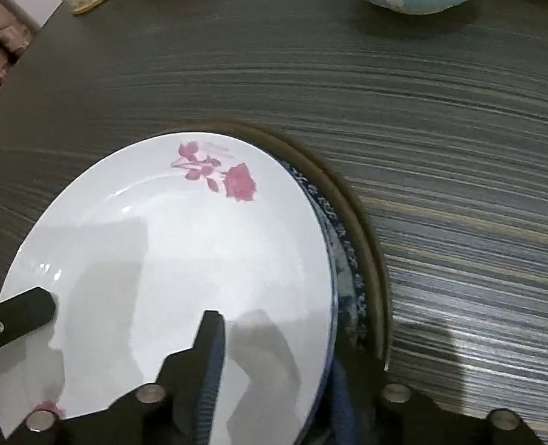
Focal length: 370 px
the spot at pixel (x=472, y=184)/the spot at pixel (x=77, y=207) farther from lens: The spot at pixel (x=77, y=207)
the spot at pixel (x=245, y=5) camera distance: 25.8 cm
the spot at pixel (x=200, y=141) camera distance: 16.7 cm
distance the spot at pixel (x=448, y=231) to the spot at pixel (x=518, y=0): 17.9 cm
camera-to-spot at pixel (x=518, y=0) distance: 17.7 cm
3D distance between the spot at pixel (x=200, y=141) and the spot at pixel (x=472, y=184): 12.6 cm
